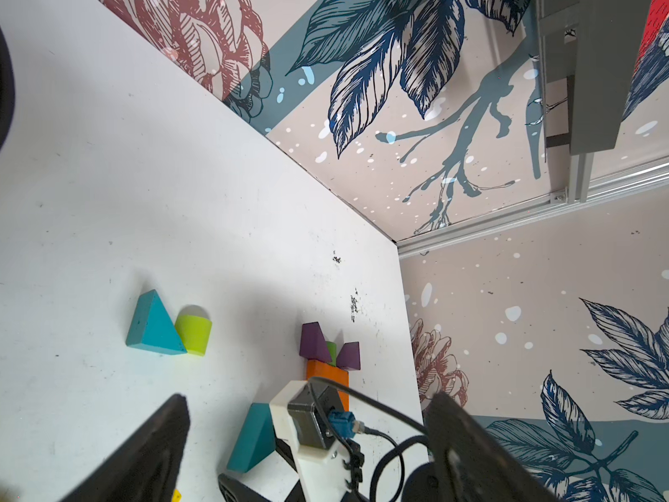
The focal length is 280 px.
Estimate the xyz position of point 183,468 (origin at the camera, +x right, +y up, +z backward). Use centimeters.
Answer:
(-13.0, -17.3, -23.1)

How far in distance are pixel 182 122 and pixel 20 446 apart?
303 mm

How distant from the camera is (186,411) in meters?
0.093

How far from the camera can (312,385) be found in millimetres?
211

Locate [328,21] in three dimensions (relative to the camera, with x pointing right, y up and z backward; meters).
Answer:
(-0.010, 0.270, -0.349)

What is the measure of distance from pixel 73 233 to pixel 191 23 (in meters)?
0.277

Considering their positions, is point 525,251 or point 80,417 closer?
point 80,417

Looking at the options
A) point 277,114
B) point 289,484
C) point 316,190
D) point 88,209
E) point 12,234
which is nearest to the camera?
point 12,234

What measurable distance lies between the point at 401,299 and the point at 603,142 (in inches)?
20.42

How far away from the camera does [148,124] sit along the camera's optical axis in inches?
11.00

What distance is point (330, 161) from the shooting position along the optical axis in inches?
22.31

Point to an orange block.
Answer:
[328,372]

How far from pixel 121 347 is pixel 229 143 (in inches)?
10.65

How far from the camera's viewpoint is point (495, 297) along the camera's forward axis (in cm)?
73.7

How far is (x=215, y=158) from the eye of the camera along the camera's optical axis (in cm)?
34.7

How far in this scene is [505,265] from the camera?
74.9cm

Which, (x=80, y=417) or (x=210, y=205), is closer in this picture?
(x=80, y=417)

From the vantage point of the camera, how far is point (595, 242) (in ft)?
2.179
